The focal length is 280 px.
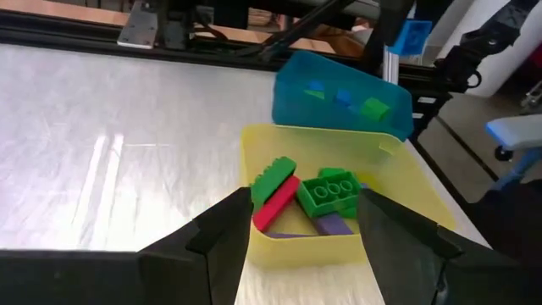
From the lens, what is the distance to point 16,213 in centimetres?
22.8

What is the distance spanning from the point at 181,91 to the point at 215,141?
11.3 cm

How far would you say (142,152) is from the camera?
0.996 ft

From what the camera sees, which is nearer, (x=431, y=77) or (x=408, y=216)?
(x=408, y=216)

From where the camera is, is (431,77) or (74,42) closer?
(74,42)

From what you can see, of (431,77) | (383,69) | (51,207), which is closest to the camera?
(51,207)

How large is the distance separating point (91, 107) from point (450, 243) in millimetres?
387

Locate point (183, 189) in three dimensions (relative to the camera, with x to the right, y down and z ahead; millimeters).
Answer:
(-93, 35, 283)

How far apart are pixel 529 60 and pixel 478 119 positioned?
120.8 centimetres

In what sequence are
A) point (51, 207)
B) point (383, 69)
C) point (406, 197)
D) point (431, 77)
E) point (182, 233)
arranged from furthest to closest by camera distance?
1. point (431, 77)
2. point (383, 69)
3. point (406, 197)
4. point (51, 207)
5. point (182, 233)

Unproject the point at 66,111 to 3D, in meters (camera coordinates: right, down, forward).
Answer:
(-0.244, -0.052, 0.320)

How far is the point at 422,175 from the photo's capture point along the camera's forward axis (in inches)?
11.28

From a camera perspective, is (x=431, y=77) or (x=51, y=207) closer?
(x=51, y=207)

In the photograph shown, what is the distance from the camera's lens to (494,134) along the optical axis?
70.1 centimetres

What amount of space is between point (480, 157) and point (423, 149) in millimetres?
1911

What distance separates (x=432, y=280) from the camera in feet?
0.20

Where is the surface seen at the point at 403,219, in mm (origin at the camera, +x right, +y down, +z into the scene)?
(37, 18, 77)

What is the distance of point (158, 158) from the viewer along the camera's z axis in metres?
0.30

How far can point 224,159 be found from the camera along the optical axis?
32.5cm

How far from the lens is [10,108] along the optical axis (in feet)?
1.00

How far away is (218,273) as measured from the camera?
0.215ft

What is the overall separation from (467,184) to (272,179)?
6.048 feet

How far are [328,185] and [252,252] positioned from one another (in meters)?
0.10
